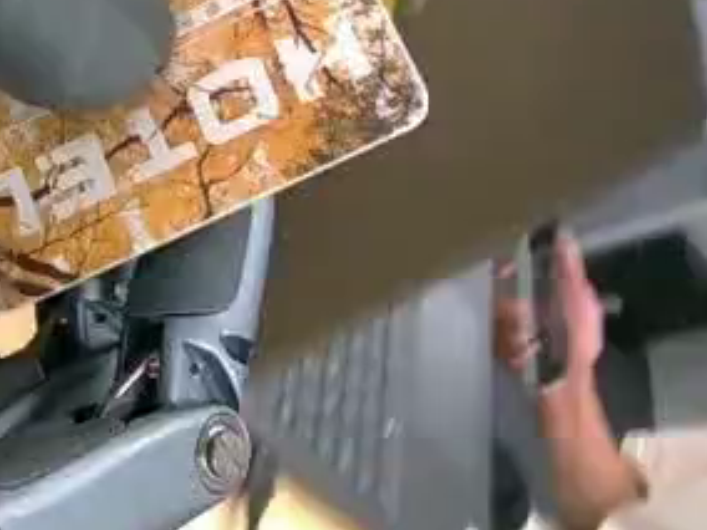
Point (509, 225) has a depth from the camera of 14.2 inches.
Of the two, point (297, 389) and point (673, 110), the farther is point (297, 389).
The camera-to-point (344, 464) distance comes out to 21.7 inches.
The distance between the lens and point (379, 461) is 23.1 inches.
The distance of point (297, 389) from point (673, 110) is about 10.2 inches.
